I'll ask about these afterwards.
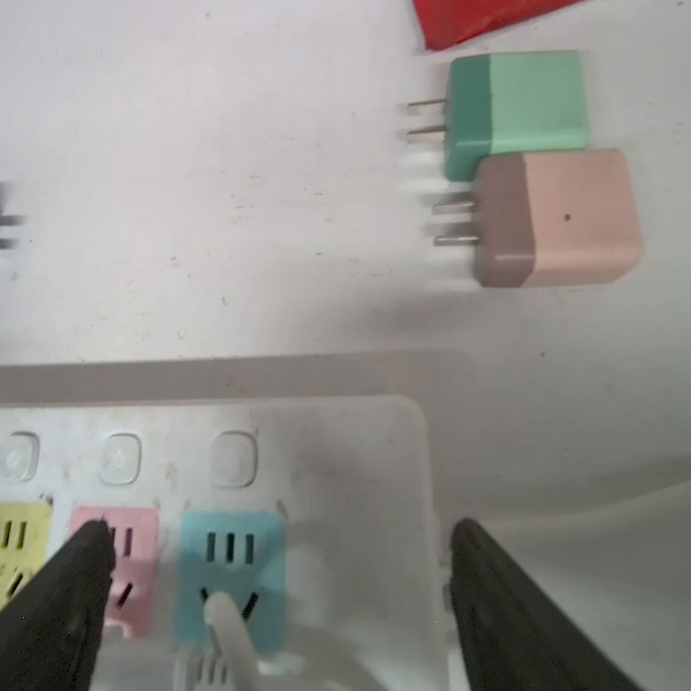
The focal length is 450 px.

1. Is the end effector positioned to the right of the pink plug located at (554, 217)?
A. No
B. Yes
A
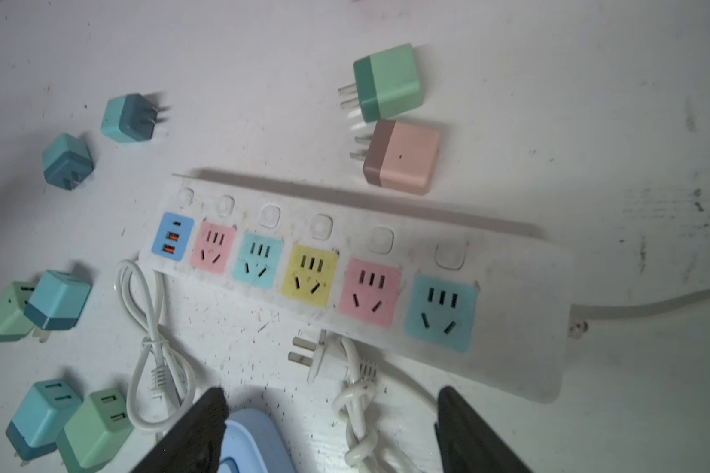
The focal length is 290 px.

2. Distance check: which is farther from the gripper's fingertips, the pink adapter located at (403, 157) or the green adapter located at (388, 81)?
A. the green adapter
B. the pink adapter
A
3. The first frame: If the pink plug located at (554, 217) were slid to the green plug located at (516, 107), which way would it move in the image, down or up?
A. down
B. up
B
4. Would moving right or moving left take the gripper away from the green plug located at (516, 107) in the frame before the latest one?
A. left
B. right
A
